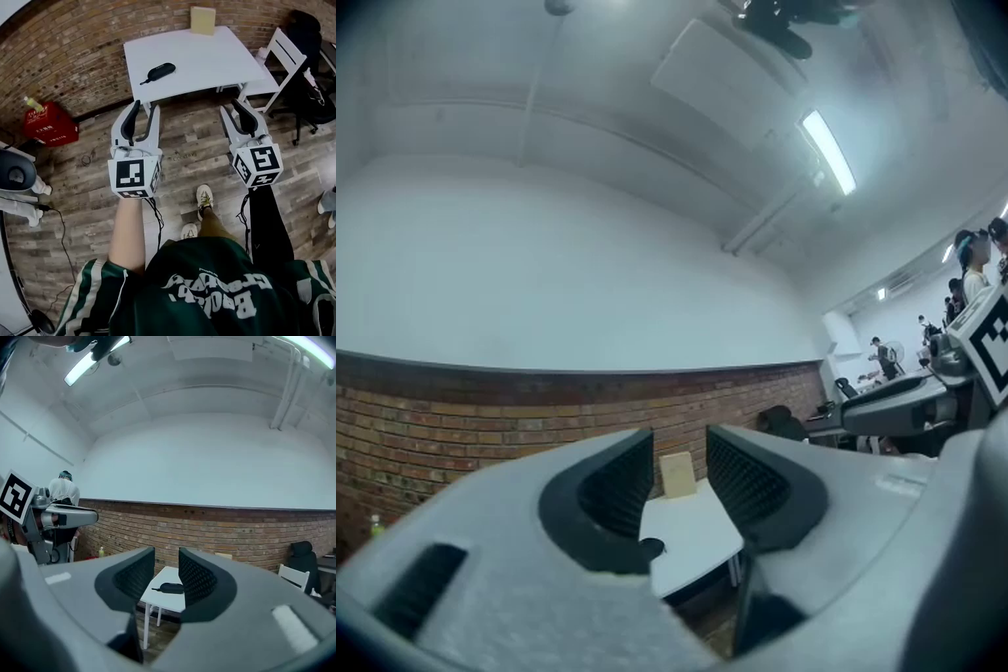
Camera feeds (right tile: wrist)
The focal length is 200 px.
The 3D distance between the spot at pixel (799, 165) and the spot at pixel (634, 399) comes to 282 cm.
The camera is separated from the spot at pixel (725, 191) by 175 cm.
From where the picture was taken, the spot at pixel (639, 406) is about 107 cm away.
